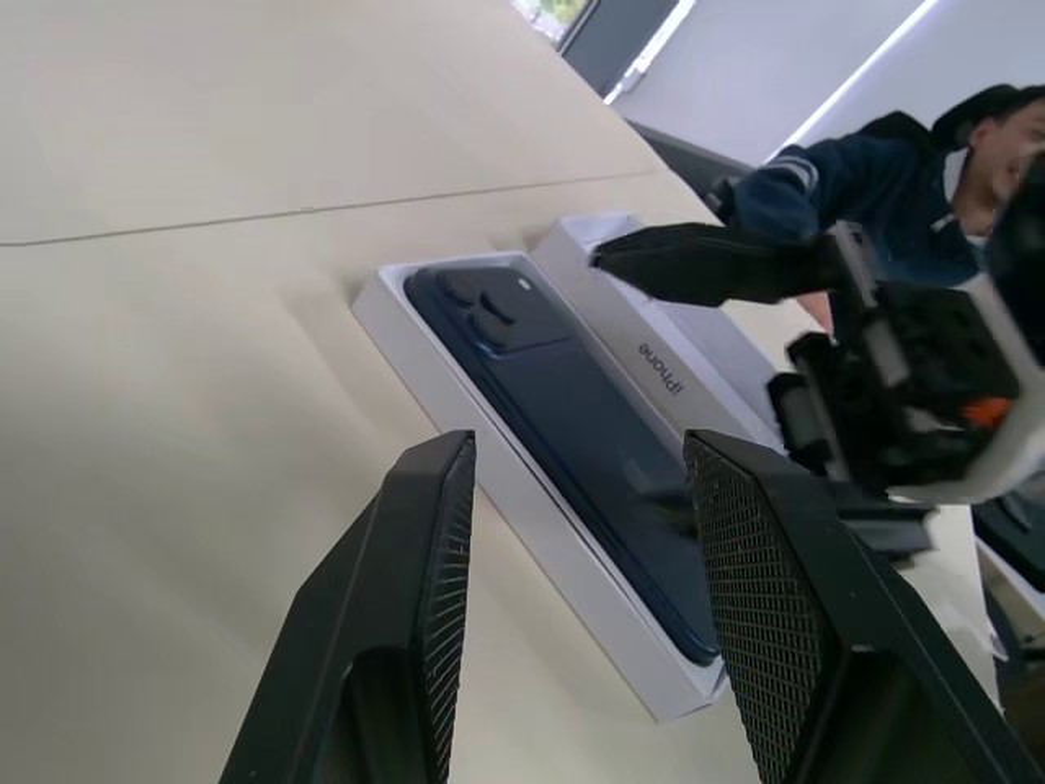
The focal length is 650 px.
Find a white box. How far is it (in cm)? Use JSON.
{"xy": [673, 686], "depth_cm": 19.0}
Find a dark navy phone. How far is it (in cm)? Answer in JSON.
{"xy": [520, 351], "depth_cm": 23.5}
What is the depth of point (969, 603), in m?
0.40
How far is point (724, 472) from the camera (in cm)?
8.9
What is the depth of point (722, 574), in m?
0.09
